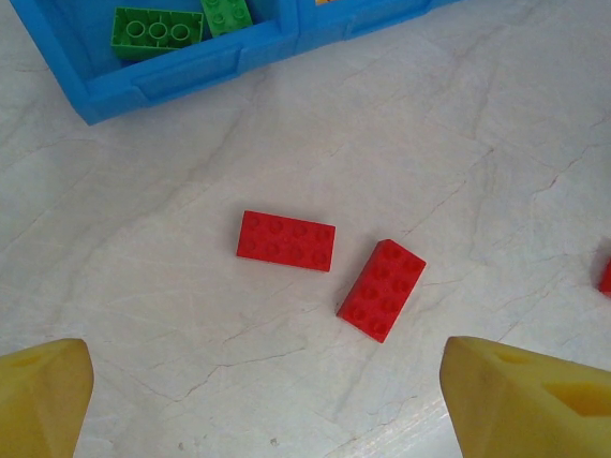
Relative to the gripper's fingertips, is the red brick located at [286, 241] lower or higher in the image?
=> Higher.
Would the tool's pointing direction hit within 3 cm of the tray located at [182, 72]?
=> No.
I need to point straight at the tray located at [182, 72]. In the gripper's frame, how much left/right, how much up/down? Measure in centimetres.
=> Left 5.1 cm and up 2.8 cm.
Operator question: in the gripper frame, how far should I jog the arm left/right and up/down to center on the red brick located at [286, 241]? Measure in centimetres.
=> Right 1.6 cm and down 7.7 cm.
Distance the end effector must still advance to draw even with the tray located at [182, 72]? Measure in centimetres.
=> Around 21.4 cm.
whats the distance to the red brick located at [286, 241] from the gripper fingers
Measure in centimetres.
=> Around 19.4 cm.
